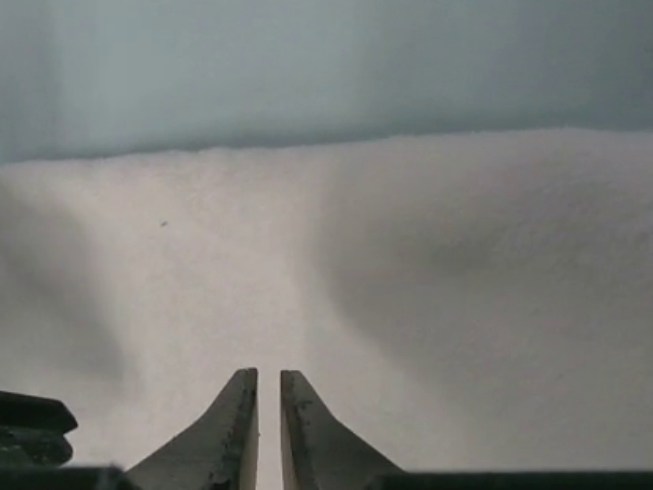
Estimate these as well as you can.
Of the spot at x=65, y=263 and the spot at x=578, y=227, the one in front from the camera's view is the spot at x=578, y=227.
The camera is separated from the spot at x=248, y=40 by 187 millimeters.
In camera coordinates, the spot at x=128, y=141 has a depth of 225 millimeters.
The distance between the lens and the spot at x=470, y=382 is 158 millimeters.
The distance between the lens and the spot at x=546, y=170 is 139 millimeters.
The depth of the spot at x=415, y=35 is 156 millimeters.
